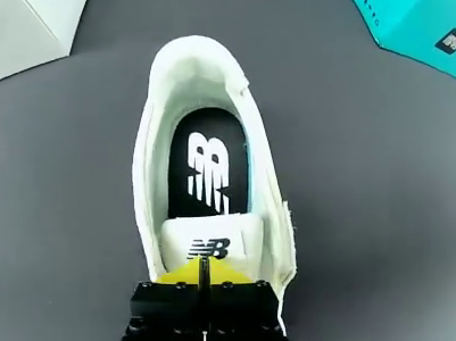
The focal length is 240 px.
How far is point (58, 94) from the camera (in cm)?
22.7
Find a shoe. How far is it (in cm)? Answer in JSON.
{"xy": [207, 200], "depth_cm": 16.7}
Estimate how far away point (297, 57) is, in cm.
23.1
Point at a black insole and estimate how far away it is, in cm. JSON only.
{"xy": [207, 158], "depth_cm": 17.0}
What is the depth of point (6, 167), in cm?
21.5
